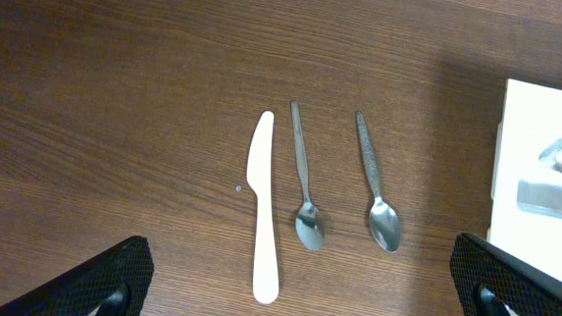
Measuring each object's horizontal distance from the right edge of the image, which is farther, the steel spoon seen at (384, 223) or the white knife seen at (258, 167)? the white knife
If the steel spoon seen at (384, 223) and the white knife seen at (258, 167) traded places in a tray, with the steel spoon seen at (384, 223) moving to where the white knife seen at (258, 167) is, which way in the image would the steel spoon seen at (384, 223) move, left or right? left
